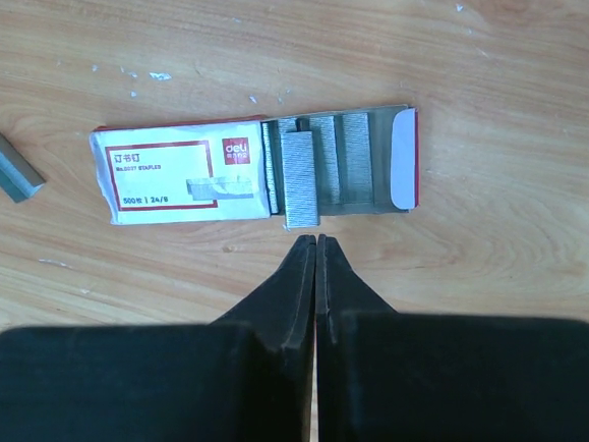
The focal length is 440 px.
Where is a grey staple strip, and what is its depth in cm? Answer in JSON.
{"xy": [296, 142], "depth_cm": 16.4}
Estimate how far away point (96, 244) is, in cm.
19.5
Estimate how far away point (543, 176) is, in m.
0.169
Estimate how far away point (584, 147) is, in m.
0.165
